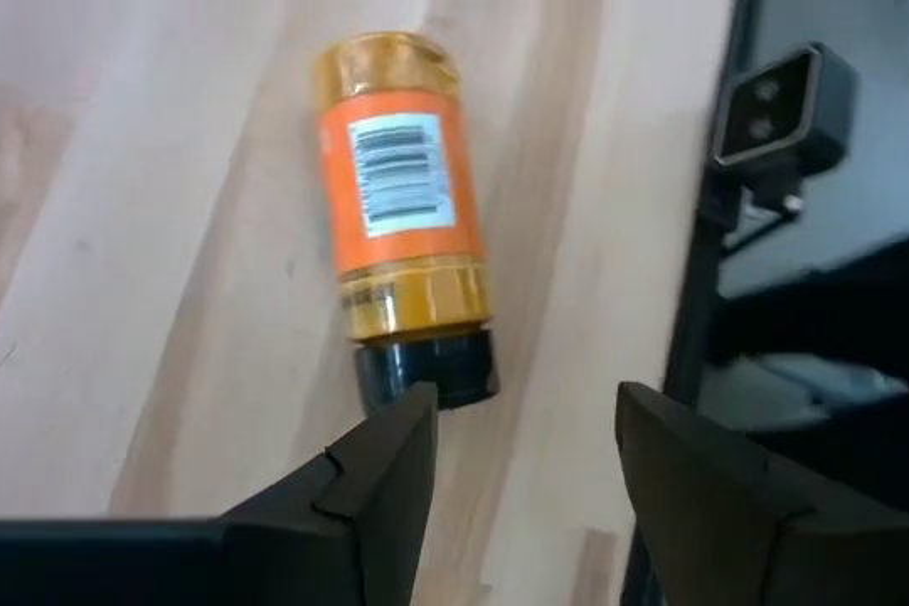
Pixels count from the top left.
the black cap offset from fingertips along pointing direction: 0.043 m.
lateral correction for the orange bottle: Left 0.033 m.
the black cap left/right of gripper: Left.
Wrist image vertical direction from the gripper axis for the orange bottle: Up.
